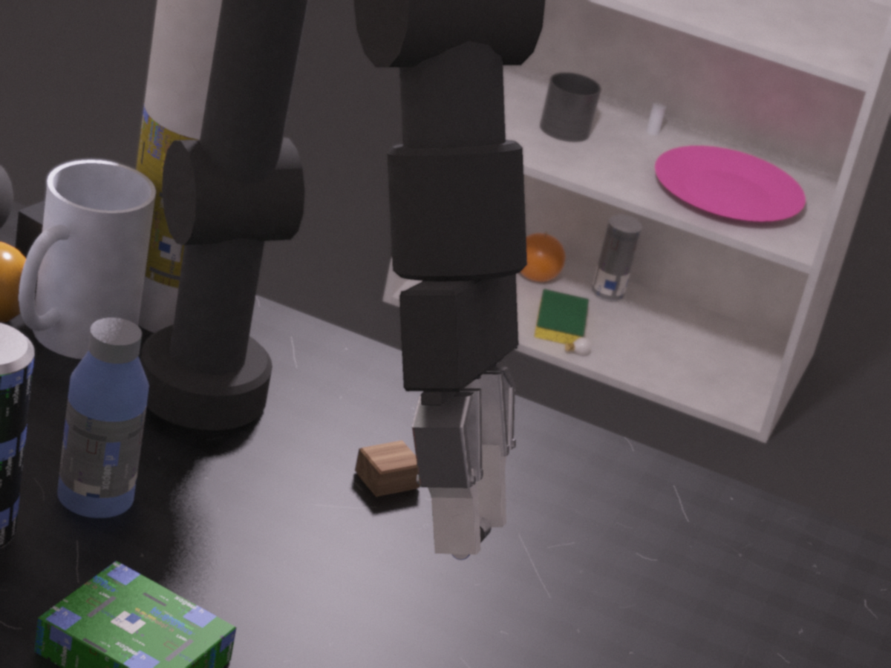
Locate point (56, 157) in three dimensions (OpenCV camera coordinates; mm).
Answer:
(-634, -287, 3592)

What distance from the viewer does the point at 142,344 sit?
151.2 cm

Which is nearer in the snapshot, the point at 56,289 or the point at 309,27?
the point at 56,289

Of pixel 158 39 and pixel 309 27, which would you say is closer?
pixel 158 39

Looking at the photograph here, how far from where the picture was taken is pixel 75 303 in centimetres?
146.1

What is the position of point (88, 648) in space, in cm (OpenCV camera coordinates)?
(-19.4, 17.1, 120.1)

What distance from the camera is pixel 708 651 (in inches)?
52.70

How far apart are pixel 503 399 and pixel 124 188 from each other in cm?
46.5

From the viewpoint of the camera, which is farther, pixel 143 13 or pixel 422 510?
pixel 143 13

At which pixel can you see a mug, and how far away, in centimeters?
(87, 253), 144.0 centimeters

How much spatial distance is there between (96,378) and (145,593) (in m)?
0.134

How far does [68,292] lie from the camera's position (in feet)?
4.783

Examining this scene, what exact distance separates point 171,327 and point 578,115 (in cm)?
187.1

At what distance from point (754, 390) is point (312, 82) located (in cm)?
111.5

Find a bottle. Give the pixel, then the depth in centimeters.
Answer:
(104, 422), 130.3 centimeters

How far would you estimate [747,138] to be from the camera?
133.15 inches

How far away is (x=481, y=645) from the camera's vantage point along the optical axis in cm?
130.4

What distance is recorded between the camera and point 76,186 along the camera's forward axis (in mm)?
1484

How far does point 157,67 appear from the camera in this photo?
144.2 centimetres
